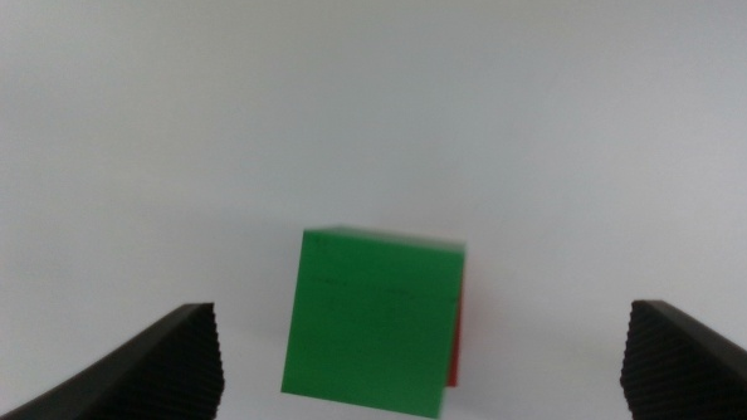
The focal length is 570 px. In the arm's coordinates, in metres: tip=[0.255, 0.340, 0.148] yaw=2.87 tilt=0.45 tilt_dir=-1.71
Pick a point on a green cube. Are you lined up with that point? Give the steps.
Green cube: at (379, 282)
Spot straight below the gripper: (432, 324)
Offset right in the picture ≈ -0.015 m
Offset up in the picture ≈ 0.011 m
Picture right, in the arm's axes = (cos(yaw), sin(yaw)) = (cos(2.87), sin(2.87)) = (-0.963, 0.268)
Picture up, in the arm's axes = (-sin(yaw), cos(yaw)) = (-0.268, -0.963)
Move = offset right × picture right + offset up × picture up = -0.015 × (-0.963, 0.268) + 0.011 × (-0.268, -0.963) = (0.011, -0.015) m
Goal = tip + move = (0.255, 0.340) + (0.011, -0.015) = (0.266, 0.325) m
Distance to move = √(0.011² + (-0.015)²) = 0.019 m
Lined up (within 0.02 m)? 0.019 < 0.02, so yes
